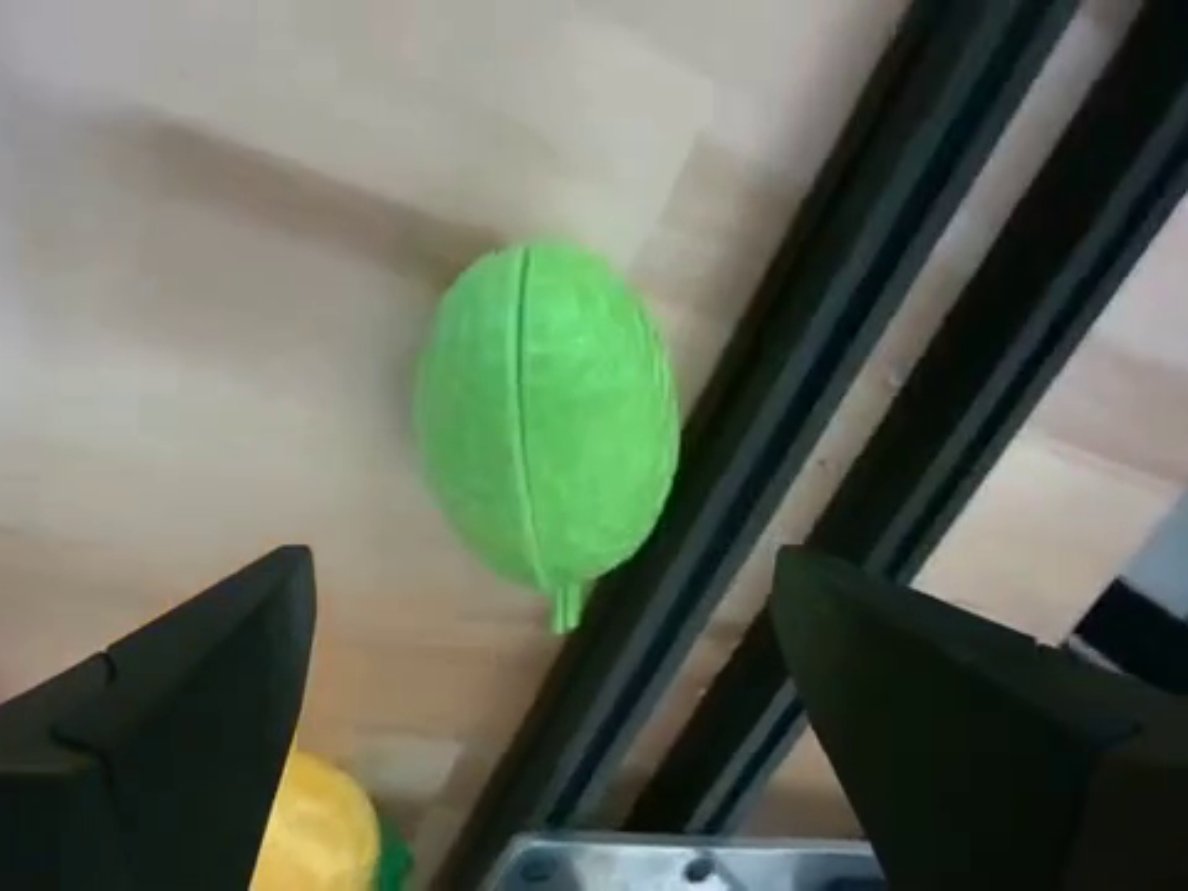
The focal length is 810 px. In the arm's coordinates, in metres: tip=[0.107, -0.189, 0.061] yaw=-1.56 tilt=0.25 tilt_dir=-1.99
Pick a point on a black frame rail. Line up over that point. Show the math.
Black frame rail: pixel (971, 48)
Spot straight below the gripper: (515, 478)
Gap right in the picture ≈ 0.091 m
Gap up in the picture ≈ 0.065 m
Picture right, in the arm's axes = (cos(yaw), sin(yaw)) = (cos(-1.56), sin(-1.56)) = (0.011, -1.000)
Picture up, in the arm's axes = (-sin(yaw), cos(yaw)) = (1.000, 0.011)
Move = gap right × picture right + gap up × picture up = 0.091 × (0.011, -1.000) + 0.065 × (1.000, 0.011) = (0.066, -0.090) m
Goal = tip + move = (0.107, -0.189) + (0.066, -0.090) = (0.173, -0.279) m
Length of the move = √(0.066² + (-0.090)²) = 0.112 m
Lined up before moving (within 0.02 m)? 0.112 ≥ 0.02, so no
